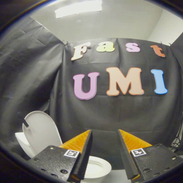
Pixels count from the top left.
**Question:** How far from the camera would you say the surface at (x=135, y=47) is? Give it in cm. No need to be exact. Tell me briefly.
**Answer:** Relative to the camera, the surface at (x=135, y=47) sits at a depth of 78 centimetres.

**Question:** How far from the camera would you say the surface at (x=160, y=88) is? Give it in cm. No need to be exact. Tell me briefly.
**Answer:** Relative to the camera, the surface at (x=160, y=88) sits at a depth of 56 centimetres.

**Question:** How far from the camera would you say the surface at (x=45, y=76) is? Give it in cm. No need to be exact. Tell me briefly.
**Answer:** Relative to the camera, the surface at (x=45, y=76) sits at a depth of 84 centimetres.

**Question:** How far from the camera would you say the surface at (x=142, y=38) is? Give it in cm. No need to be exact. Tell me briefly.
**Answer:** Relative to the camera, the surface at (x=142, y=38) sits at a depth of 153 centimetres.

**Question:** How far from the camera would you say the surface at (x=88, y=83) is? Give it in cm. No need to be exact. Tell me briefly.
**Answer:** Relative to the camera, the surface at (x=88, y=83) sits at a depth of 78 centimetres.

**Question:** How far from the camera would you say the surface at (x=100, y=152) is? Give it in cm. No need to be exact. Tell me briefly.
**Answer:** Relative to the camera, the surface at (x=100, y=152) sits at a depth of 53 centimetres.

